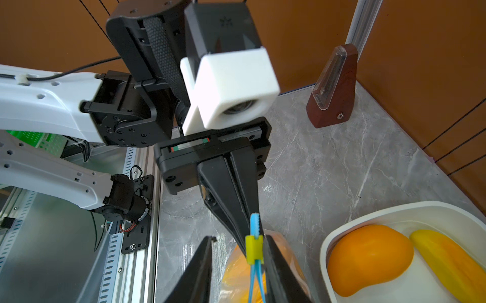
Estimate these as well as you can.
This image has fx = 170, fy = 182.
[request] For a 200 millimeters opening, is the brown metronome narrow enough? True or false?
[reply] True.
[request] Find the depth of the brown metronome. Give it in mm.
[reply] 467
